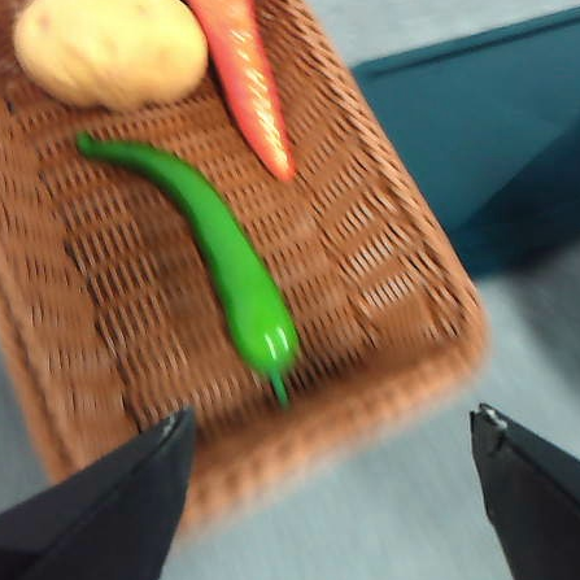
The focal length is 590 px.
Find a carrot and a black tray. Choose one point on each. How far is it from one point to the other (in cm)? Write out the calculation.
Carrot: at (247, 72), depth ≈ 31.9 cm
Black tray: at (532, 123), depth ≈ 41.0 cm
Difference across the image ≈ 18.4 cm
Depth difference = 41.0 − 31.9 = 9.1 cm
Straight-line distance = √(difference across the image² + depth difference²) = √(18.4² + 9.1²) = 20.5 cm
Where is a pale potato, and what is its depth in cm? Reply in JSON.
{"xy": [113, 48], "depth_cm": 28.8}
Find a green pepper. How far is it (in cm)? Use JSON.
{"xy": [229, 260], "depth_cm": 28.6}
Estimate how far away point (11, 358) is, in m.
0.228
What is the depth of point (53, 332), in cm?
24.6
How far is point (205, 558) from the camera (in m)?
0.275
